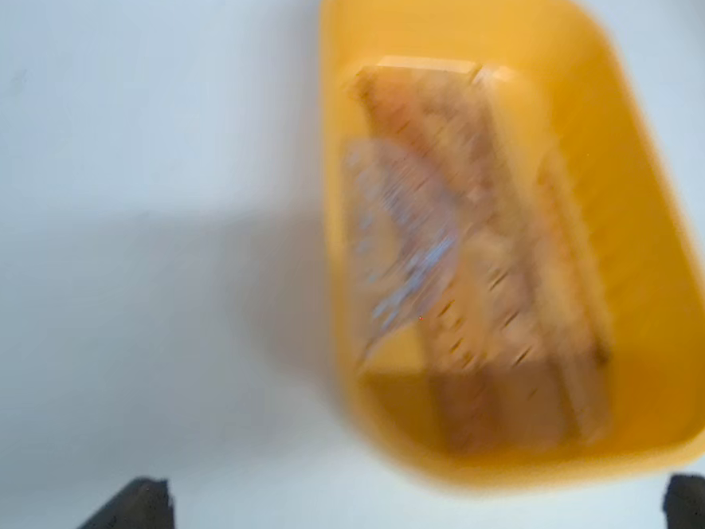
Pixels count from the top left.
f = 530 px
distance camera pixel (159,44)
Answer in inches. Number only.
12.1
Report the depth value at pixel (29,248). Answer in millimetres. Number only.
254
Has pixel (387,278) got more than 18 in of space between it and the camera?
nope
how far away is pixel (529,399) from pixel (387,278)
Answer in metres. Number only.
0.084
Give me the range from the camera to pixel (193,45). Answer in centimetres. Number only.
30.9
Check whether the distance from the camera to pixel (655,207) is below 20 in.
yep
